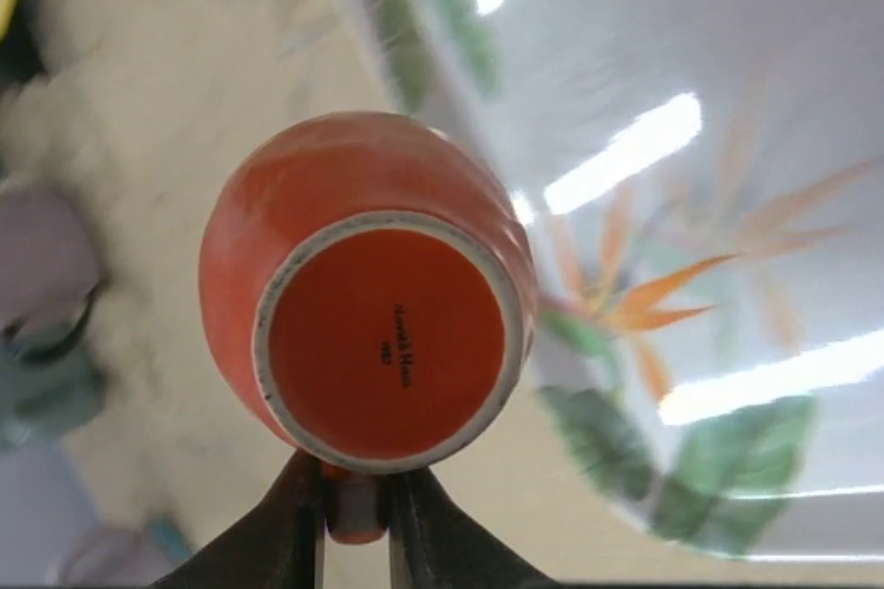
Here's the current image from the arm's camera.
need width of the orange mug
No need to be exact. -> roughly 0.06 m
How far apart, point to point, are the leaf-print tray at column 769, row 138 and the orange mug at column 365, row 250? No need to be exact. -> roughly 0.13 m
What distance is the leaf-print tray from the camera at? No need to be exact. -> roughly 0.17 m
